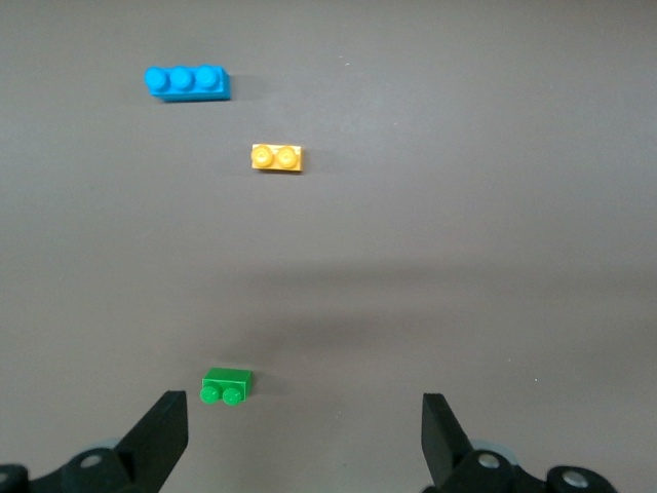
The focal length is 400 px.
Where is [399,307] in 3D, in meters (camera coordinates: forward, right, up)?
(0.584, 0.100, -0.083)

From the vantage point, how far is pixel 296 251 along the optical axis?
0.570 m

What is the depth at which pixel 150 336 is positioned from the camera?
59.4 cm

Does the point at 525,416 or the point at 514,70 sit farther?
the point at 525,416

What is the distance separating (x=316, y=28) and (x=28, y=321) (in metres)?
0.595

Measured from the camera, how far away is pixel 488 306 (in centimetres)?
58.3

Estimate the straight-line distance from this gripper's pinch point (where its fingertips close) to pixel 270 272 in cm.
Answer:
42.0

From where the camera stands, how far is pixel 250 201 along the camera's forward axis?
559 millimetres

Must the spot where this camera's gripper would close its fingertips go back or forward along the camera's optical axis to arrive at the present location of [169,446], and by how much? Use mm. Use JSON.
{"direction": "back", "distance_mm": 30}

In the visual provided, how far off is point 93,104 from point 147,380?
0.407 meters

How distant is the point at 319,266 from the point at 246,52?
305mm

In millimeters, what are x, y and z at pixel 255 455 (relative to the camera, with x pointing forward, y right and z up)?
(628, -122, -325)

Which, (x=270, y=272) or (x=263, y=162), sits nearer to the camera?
(x=263, y=162)

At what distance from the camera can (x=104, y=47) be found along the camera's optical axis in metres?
0.525

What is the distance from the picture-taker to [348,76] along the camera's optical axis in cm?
53.0

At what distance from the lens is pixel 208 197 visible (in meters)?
0.558

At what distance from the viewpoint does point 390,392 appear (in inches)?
23.92

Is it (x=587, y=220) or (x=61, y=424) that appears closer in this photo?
(x=587, y=220)

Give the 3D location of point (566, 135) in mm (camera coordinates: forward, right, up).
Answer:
(542, 322, 159)

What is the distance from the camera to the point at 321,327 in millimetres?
589

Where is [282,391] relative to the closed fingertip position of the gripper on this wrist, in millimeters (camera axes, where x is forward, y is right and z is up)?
(444, -65, -153)

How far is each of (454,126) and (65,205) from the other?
556mm

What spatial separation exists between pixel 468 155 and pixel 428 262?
158 millimetres

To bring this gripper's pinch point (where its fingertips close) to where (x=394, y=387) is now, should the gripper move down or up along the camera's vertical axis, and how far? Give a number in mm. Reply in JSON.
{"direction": "down", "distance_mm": 146}

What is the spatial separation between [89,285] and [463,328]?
555 mm

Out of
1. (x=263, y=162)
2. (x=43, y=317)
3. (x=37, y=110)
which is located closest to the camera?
(x=263, y=162)

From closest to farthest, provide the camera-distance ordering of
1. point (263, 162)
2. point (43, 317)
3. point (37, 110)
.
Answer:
point (263, 162)
point (37, 110)
point (43, 317)
